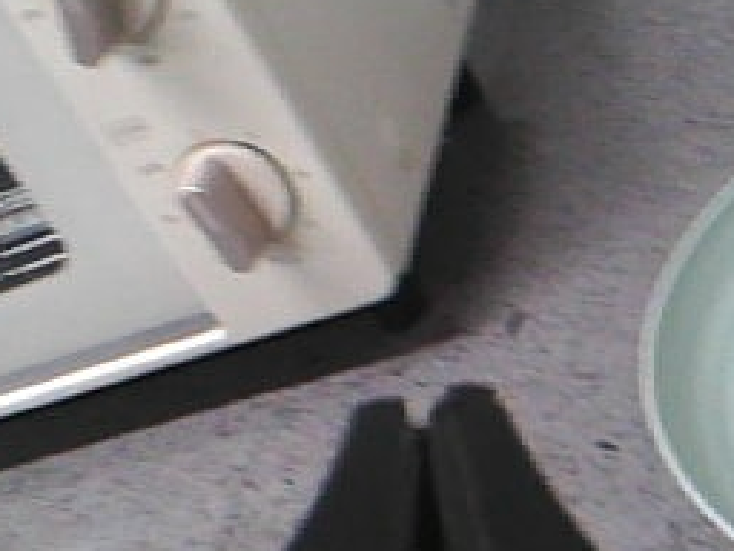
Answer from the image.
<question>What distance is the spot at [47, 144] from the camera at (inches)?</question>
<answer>About 17.0in from the camera.</answer>
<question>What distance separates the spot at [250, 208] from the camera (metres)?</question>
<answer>Looks like 0.418m.</answer>
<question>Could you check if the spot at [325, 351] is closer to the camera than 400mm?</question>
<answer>no</answer>
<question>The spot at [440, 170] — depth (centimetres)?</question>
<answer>Close to 55.2cm.</answer>
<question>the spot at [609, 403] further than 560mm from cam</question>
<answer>no</answer>
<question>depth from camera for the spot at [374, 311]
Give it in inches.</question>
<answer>The camera is 18.7in from the spot at [374, 311].</answer>
